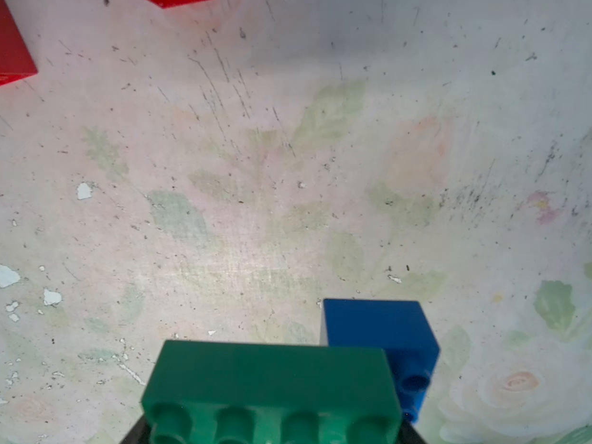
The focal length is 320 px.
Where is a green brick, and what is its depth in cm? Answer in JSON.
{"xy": [295, 413], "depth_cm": 7.2}
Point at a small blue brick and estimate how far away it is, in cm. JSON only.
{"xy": [387, 325], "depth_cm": 9.6}
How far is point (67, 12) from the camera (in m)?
0.179
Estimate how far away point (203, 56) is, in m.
0.186
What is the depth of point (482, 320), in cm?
25.9
